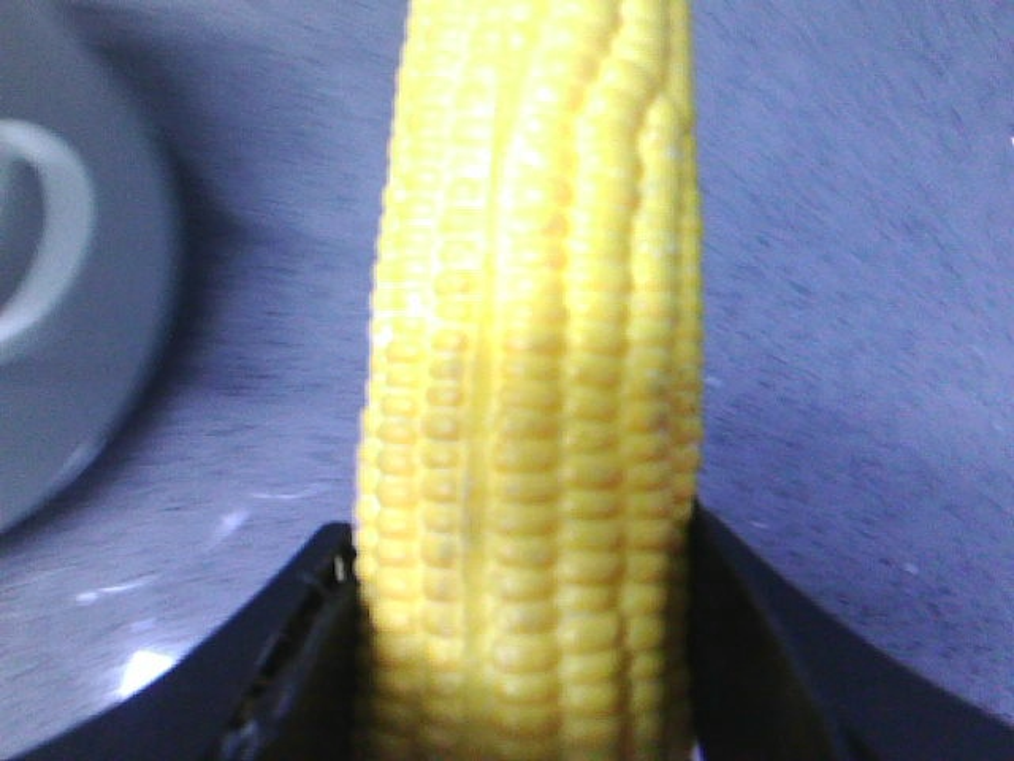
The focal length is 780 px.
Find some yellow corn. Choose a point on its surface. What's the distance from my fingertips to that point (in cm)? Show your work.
Where the fingertips would meet: pixel (522, 576), depth ≈ 11.7 cm
Yellow corn: pixel (533, 413), depth ≈ 8.7 cm
Ahead = object depth − fingertip depth = 8.7 − 11.7 = -3.0 cm
Right of the fingertips ≈ 0.0 cm
Down from the fingertips ≈ -2.6 cm
Straight-line distance = √(ahead² + right² + down²) = √((-3.0)² + 0.0² + (-2.6)²) = 4.0 cm
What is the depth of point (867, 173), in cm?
33.2
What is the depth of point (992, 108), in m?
0.337
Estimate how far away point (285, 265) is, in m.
0.337
